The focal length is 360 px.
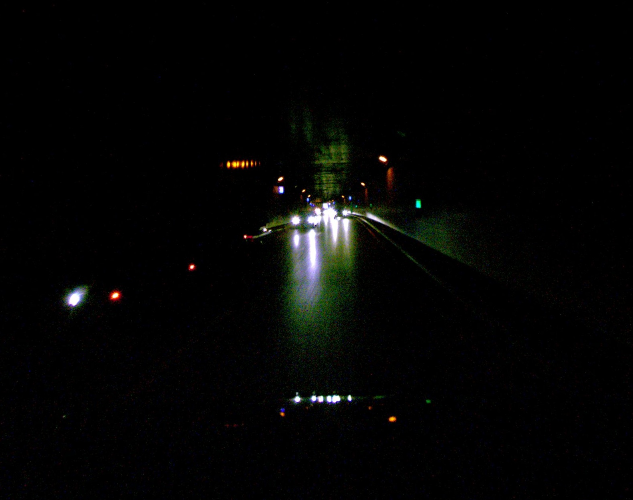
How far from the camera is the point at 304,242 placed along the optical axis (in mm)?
17813

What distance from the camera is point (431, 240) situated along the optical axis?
36.9 feet

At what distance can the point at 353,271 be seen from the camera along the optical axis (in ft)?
31.1

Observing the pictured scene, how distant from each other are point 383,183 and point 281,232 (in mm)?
8315

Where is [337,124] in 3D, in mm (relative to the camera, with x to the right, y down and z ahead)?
(742, -4423, 12503)

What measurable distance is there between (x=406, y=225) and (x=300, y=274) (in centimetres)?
859

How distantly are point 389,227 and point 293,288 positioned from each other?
16331 mm

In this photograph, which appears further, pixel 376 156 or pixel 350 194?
pixel 350 194

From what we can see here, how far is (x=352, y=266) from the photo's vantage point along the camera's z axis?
10.2 meters

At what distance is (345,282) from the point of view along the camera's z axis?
8089mm

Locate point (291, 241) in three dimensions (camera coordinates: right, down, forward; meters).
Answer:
(-1.32, -0.49, 19.28)

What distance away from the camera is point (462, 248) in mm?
8042

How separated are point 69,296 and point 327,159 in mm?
19634

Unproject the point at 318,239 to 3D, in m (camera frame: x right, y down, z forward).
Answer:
(0.10, -0.59, 19.60)

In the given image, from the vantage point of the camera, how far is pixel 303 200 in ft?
185

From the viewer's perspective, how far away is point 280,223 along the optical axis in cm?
3370

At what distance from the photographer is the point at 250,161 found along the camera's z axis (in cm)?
884

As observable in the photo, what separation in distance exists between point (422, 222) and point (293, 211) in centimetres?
3115

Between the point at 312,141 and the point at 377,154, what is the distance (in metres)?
5.84
